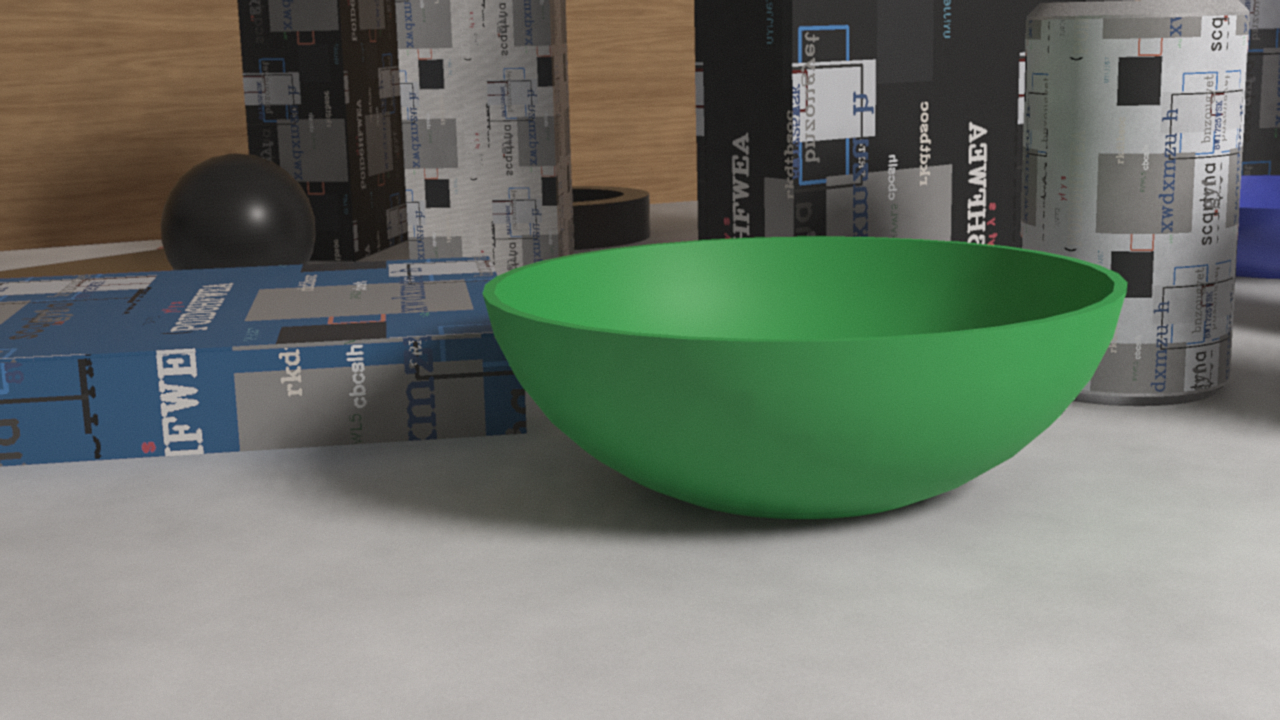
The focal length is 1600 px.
What's the 3D distance the ball at (x=237, y=216) to the can at (x=1142, y=178)? ~0.379 m
How much distance separates the camera from the ball at (x=237, y=216)? ~0.677 m
how far away is the bowl at (x=805, y=394) from the point at (x=510, y=46) ~0.409 m
Along the viewing direction, how far away is the bowl at (x=805, y=394)? ~0.339 m
Guess how far the can at (x=1142, y=178) is from the lens. ~0.473 m
